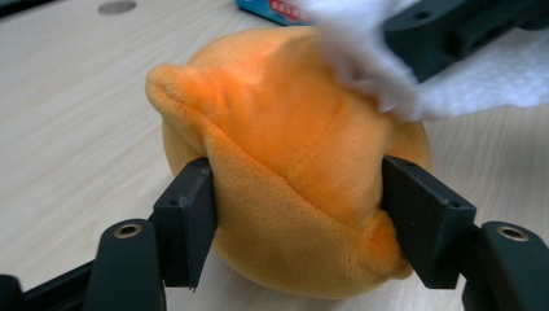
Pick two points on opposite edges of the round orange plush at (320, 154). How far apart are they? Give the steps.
True size ≈ 6.7 cm
Endpoints: (215, 191), (412, 123)
Apparent size = sqrt((412 - 215)^2 + (191 - 123)^2) = 208 px
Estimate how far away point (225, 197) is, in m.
0.084
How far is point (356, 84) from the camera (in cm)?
8.9
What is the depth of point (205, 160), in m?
0.088
